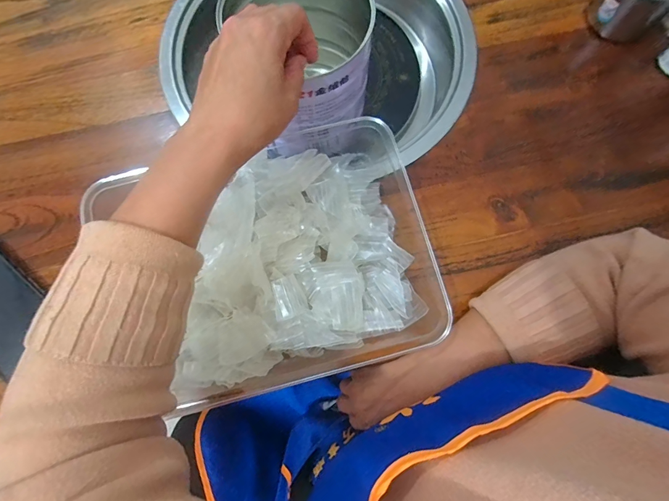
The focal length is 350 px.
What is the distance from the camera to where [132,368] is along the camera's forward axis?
0.20m

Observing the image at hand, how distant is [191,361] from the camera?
0.33m

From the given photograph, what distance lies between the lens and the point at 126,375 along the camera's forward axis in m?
0.20

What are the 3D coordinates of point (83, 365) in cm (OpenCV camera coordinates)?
(-13.1, 6.0, 18.3)

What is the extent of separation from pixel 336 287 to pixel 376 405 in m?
0.13

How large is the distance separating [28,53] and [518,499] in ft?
2.18

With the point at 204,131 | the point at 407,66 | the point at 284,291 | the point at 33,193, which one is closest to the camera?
the point at 204,131

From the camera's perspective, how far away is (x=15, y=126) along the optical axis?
1.392ft

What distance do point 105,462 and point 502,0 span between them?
62.3 centimetres

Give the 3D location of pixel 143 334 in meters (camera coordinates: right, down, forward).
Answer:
(-0.109, 0.048, 0.200)

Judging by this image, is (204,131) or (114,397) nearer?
(114,397)

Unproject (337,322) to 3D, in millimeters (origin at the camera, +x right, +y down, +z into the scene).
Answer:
(3, 66, 320)

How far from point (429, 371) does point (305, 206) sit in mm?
191

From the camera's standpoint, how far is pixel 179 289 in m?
0.22

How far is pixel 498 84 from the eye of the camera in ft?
1.42

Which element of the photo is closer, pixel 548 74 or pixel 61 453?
pixel 61 453

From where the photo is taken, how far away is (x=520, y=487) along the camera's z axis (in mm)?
172

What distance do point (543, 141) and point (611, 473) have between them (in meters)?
0.36

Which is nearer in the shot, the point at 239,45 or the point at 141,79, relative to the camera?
the point at 239,45

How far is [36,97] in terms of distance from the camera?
1.426 feet

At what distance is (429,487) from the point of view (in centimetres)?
19.9

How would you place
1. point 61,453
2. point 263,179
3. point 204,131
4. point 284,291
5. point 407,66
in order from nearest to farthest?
point 61,453 → point 204,131 → point 284,291 → point 263,179 → point 407,66

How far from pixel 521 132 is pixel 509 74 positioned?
8.1cm
